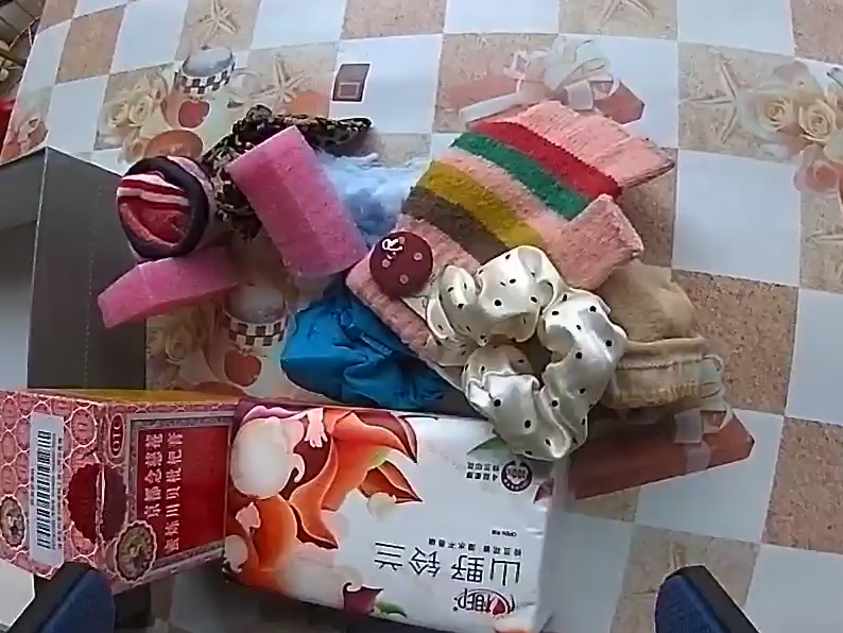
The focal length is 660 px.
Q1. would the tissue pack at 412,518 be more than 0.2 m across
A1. no

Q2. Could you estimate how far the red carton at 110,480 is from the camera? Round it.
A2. roughly 9 in

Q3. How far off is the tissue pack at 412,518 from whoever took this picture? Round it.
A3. roughly 11 in

